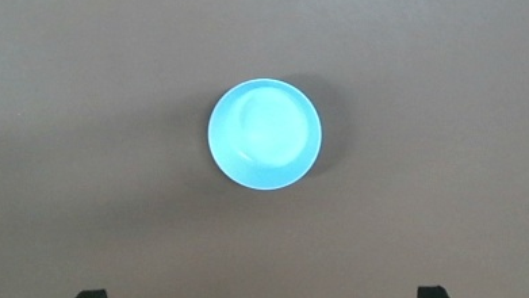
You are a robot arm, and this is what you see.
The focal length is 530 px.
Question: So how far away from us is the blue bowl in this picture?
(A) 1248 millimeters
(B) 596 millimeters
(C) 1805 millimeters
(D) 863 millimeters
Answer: B

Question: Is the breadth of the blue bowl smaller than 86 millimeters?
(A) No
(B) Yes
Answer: A

